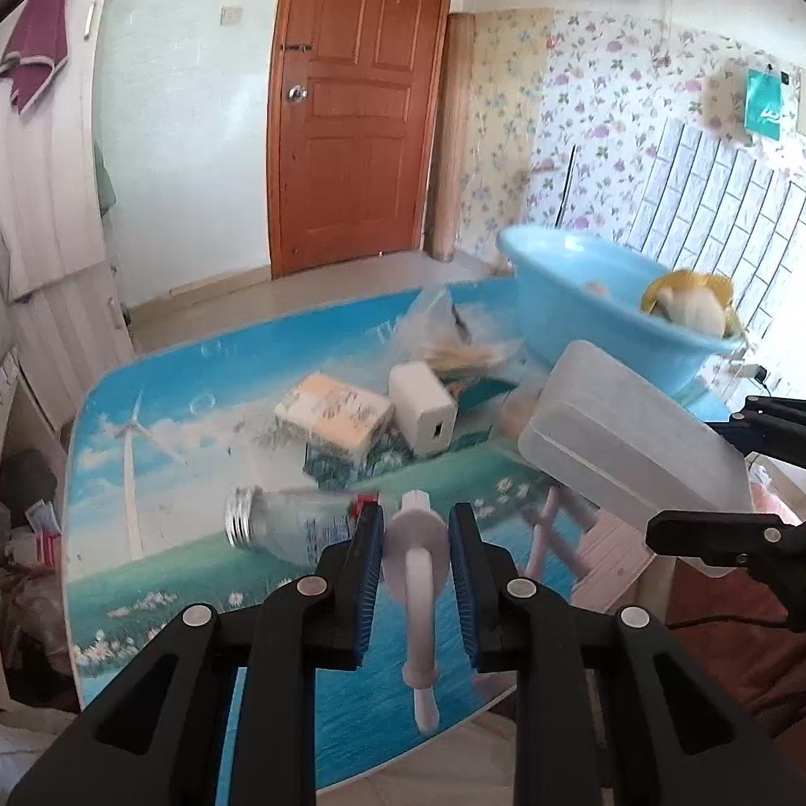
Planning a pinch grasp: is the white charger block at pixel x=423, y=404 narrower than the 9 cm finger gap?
yes
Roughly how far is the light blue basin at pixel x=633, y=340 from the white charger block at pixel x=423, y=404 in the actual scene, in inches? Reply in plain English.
Straight-line distance, the light blue basin at pixel x=633, y=340 to the white charger block at pixel x=423, y=404: 5.9 in.
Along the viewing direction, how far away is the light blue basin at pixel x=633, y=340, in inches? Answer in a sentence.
The camera sees the light blue basin at pixel x=633, y=340 at a depth of 8.7 in.
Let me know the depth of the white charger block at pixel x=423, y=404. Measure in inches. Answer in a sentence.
The camera is separated from the white charger block at pixel x=423, y=404 by 8.5 in.
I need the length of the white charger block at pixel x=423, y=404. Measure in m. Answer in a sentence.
The estimated length of the white charger block at pixel x=423, y=404 is 0.060 m.
